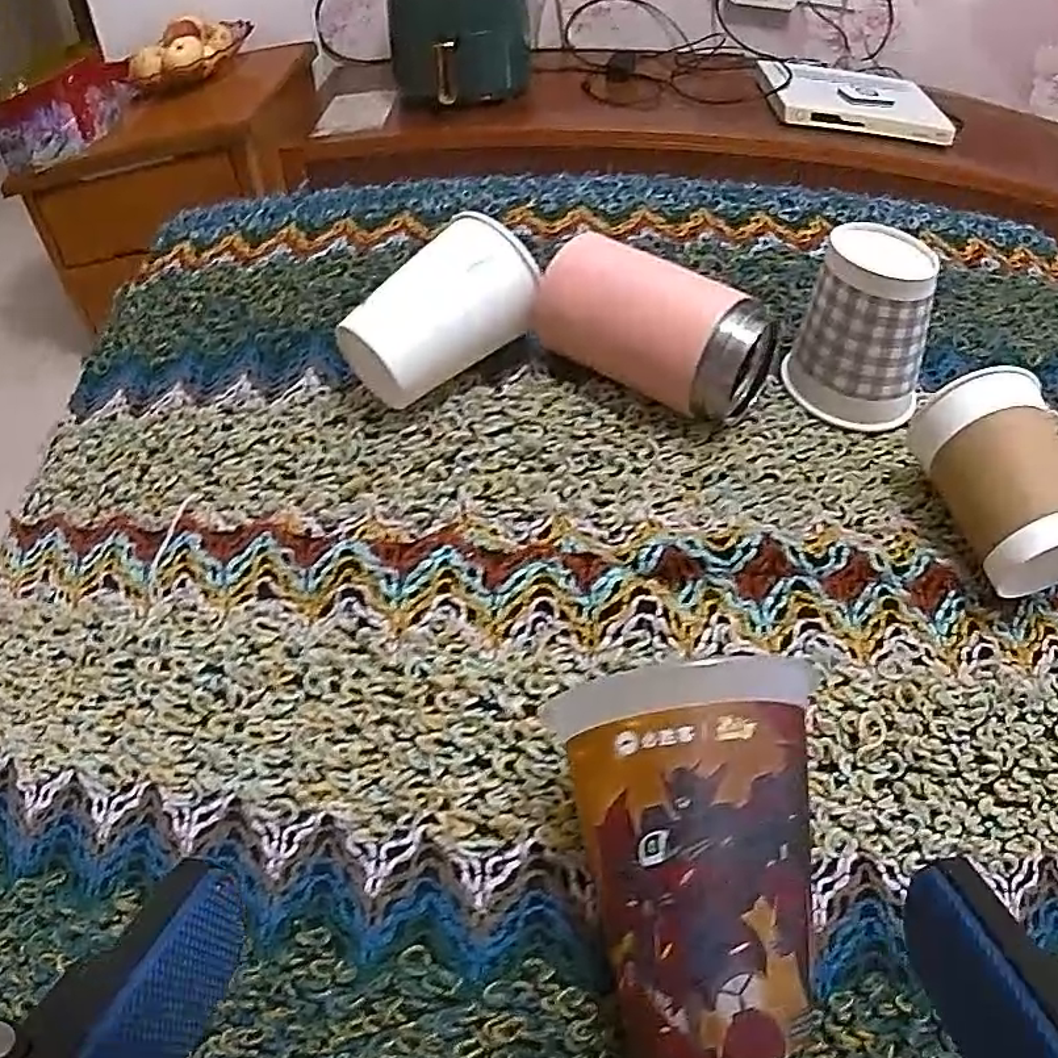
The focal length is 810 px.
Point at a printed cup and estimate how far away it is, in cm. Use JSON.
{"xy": [701, 877], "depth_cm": 20.5}
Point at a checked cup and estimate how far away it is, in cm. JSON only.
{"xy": [865, 329], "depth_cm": 32.4}
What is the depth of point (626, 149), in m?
1.109
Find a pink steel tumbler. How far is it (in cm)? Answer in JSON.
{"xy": [647, 322], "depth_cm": 33.2}
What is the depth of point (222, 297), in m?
0.425
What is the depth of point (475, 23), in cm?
98.1
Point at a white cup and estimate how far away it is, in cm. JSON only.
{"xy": [438, 312], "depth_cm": 33.8}
